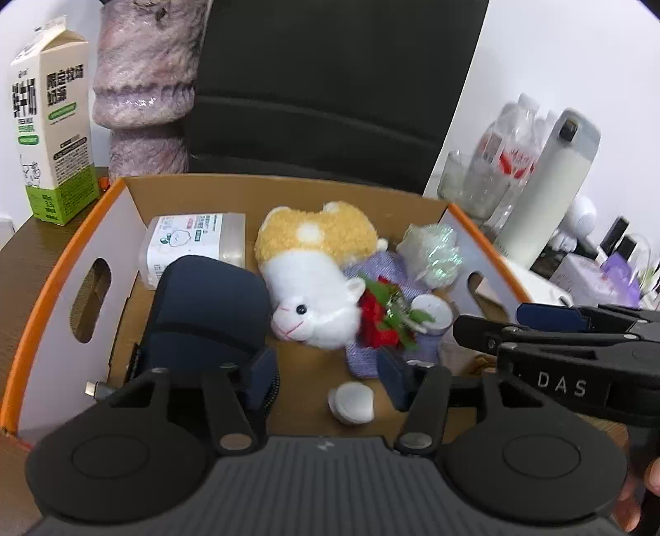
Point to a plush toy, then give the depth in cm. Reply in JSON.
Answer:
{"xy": [318, 272], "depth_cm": 20.7}

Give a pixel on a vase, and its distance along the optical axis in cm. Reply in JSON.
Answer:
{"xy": [144, 83], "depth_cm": 21.5}

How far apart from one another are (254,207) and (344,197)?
0.081 metres

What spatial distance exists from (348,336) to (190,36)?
12.43 inches

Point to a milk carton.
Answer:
(50, 124)

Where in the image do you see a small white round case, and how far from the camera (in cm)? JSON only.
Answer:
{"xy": [352, 402], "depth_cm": 18.2}

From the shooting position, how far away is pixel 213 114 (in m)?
0.256

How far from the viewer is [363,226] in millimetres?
248

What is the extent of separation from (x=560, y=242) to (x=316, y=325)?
1.634 ft

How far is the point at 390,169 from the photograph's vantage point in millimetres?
299

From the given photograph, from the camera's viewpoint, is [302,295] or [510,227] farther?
[510,227]

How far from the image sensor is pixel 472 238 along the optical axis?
0.269 metres

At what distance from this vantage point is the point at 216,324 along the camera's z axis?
0.507 ft

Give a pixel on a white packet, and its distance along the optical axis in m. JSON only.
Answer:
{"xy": [190, 243], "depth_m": 0.207}

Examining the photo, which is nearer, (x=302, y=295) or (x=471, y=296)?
(x=302, y=295)

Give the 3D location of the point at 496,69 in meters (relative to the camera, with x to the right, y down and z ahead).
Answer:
(0.231, -0.283, 0.303)

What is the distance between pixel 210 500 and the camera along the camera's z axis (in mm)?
40

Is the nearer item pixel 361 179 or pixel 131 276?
pixel 131 276

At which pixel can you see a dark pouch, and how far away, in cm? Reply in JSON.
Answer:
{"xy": [206, 309], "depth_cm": 15.9}

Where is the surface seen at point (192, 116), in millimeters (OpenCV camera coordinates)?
(-134, -158, 254)

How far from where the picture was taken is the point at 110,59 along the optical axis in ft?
0.610

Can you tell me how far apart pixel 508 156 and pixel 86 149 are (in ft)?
1.716

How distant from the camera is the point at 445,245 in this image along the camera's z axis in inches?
10.14
